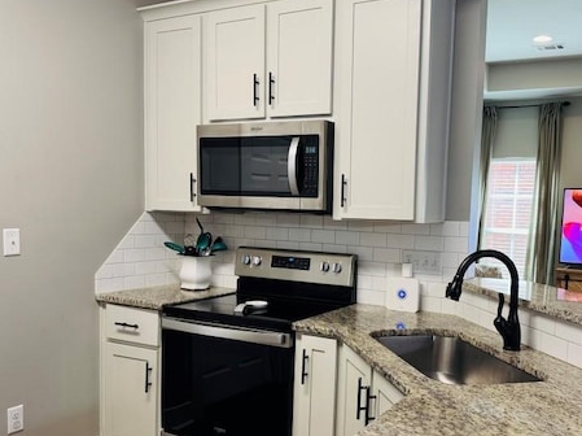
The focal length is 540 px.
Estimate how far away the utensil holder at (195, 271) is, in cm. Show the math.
Endpoints: (195, 256), (195, 291)
Actual span ≈ 19.4 cm
Span in pixels = 291 - 256 = 35 px
Distance from the camera = focal length × actual span / span in pixels = 540 × 19.4 / 35 = 299.3 cm
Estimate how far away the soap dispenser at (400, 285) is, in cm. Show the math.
Endpoints: (403, 263), (403, 311)
Actual span ≈ 24.3 cm
Span in pixels = 311 - 263 = 48 px
Distance from the camera = focal length × actual span / span in pixels = 540 × 24.3 / 48 = 273.4 cm
